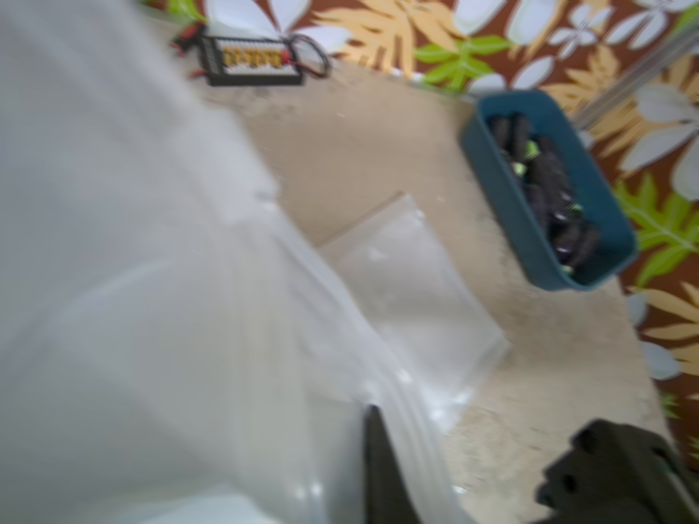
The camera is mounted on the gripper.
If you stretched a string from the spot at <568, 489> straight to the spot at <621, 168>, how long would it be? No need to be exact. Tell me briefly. ~80 cm
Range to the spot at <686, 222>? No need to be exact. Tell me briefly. Approximately 53 cm.
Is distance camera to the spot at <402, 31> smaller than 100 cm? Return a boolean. true
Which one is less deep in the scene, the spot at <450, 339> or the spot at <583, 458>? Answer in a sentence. The spot at <583, 458> is closer to the camera.
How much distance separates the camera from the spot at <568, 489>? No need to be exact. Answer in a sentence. Its depth is about 12 cm.
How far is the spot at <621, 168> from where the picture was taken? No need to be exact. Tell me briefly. Roughly 63 cm.
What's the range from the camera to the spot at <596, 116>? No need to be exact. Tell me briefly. Looks like 68 cm.
